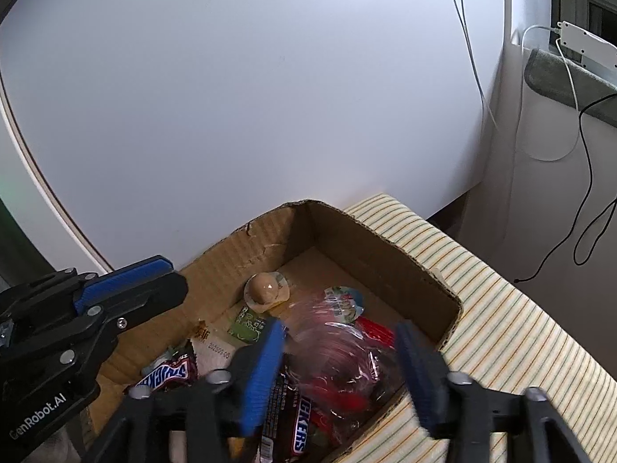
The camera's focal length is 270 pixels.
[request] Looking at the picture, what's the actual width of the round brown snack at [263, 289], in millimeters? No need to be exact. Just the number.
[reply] 43
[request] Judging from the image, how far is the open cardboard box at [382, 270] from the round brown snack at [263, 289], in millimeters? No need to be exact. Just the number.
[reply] 99
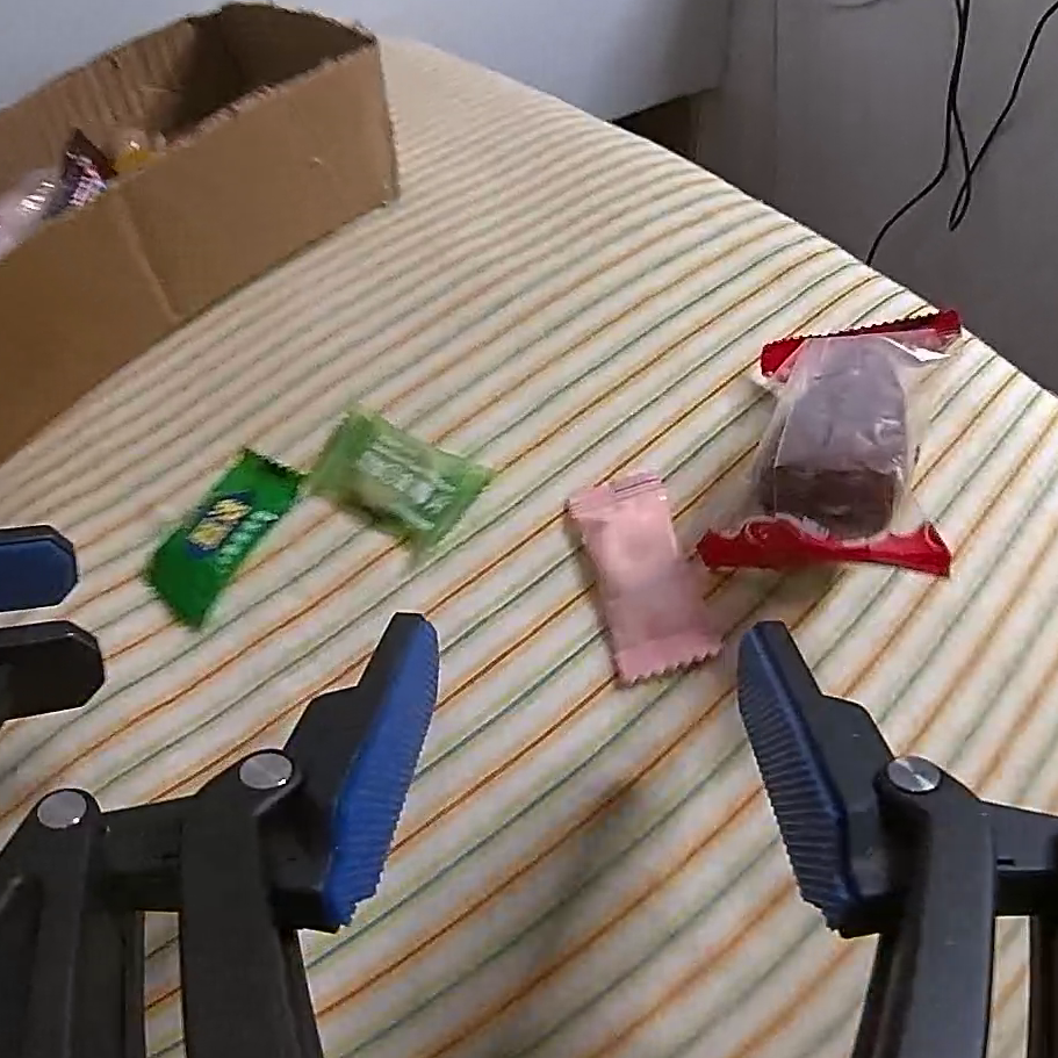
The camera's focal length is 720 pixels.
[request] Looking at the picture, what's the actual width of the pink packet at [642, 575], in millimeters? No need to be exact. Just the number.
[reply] 23
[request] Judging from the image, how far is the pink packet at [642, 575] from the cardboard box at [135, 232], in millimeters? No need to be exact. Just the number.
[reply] 172
